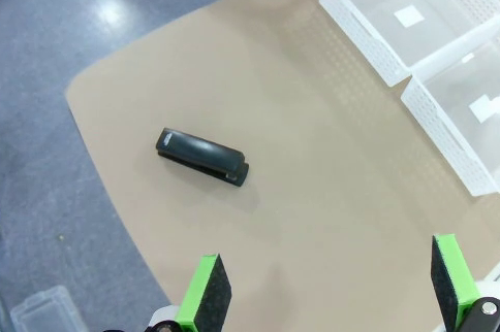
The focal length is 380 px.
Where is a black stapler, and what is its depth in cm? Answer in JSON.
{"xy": [221, 162], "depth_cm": 43.3}
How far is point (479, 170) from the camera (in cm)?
47.8
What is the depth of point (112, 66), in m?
0.507
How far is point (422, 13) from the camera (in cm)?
63.3
